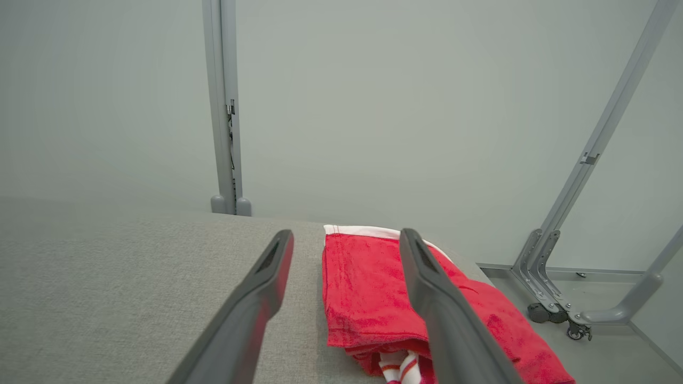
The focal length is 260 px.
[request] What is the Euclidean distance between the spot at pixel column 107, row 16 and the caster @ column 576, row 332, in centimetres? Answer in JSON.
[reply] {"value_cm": 147.5}
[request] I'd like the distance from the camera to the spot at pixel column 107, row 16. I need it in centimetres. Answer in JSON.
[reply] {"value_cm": 56.2}
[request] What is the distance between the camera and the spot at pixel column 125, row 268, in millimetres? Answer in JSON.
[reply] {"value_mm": 298}
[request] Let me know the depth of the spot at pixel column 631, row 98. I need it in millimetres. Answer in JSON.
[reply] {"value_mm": 698}
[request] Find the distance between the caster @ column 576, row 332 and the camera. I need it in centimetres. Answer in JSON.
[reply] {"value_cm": 74.9}
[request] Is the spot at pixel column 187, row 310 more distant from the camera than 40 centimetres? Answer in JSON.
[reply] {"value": false}
